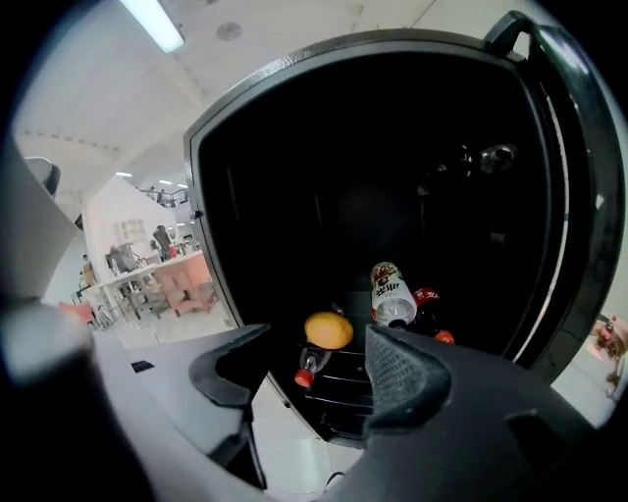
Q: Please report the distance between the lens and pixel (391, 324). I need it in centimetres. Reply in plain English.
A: From the lens, pixel (391, 324) is about 24.1cm away.
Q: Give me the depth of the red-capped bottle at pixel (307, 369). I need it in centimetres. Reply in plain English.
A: Measured from the camera, the red-capped bottle at pixel (307, 369) is 30.0cm away.
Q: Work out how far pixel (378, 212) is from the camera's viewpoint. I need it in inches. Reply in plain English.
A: Pixel (378, 212) lies at roughly 15.3in from the camera.
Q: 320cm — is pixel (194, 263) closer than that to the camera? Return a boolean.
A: true
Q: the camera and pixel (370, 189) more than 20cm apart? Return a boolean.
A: true
